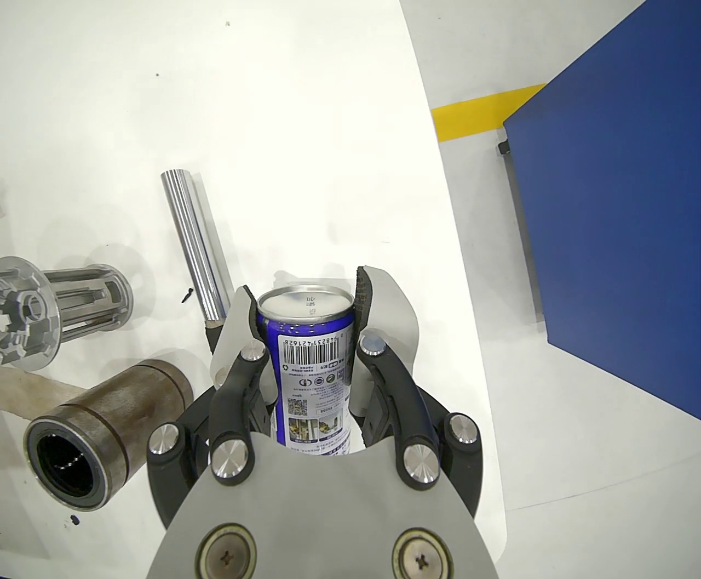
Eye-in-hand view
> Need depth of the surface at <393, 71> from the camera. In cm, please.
Roughly 13.0 cm.
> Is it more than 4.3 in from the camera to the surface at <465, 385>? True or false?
True.
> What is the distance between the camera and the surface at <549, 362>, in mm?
Maybe 772 mm.
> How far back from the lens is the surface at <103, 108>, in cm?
Maybe 14.8 cm.
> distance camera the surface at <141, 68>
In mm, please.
The depth is 143 mm.
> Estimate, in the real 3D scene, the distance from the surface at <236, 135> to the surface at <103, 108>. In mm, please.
My estimate is 86 mm.
